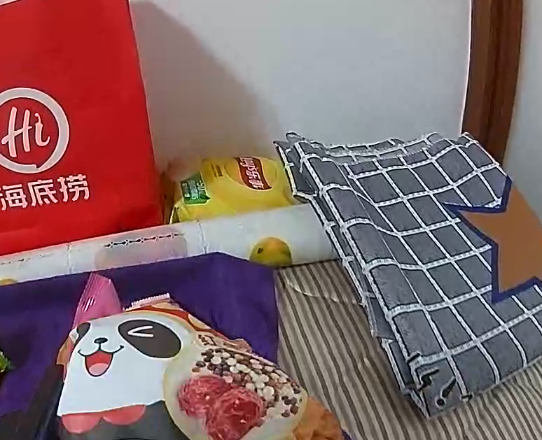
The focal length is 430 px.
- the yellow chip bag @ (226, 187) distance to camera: 0.462 m
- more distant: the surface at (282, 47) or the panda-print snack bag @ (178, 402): the surface at (282, 47)
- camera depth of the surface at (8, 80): 0.301 m
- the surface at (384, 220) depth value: 0.411 m
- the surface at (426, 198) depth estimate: 0.447 m
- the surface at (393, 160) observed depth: 0.482 m
